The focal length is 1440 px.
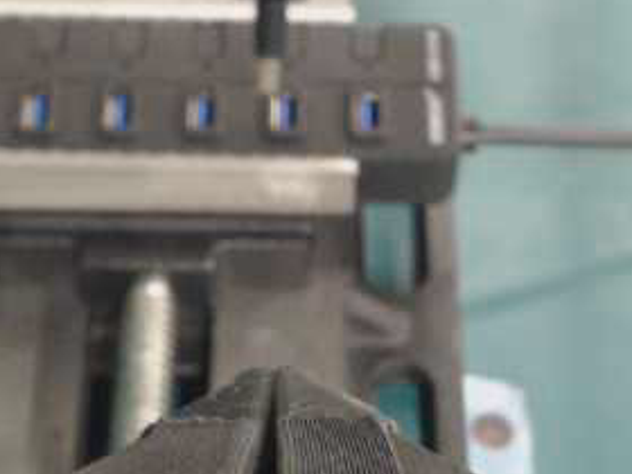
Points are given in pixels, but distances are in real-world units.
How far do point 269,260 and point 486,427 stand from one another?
0.07m

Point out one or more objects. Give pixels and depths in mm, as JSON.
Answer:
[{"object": "fixed hub", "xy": [141, 104], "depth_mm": 336}]

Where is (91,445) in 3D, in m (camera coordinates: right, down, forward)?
(-0.052, 0.048, 0.332)

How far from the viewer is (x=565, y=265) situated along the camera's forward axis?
389 millimetres

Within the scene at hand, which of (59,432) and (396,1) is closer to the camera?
(59,432)

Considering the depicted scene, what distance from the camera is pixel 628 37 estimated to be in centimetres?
44.1

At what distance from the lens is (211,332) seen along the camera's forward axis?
329mm

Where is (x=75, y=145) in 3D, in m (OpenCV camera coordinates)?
(-0.055, -0.021, 0.332)

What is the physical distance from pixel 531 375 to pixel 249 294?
0.274ft

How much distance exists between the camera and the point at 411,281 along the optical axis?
0.38 m

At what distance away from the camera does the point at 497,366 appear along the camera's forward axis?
369 mm

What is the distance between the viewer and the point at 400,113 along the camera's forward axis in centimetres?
33.9

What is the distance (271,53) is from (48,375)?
8.9 cm

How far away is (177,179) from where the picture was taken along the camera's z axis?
32.6cm

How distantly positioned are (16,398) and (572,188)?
6.68 inches

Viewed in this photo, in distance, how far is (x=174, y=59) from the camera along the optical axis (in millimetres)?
343
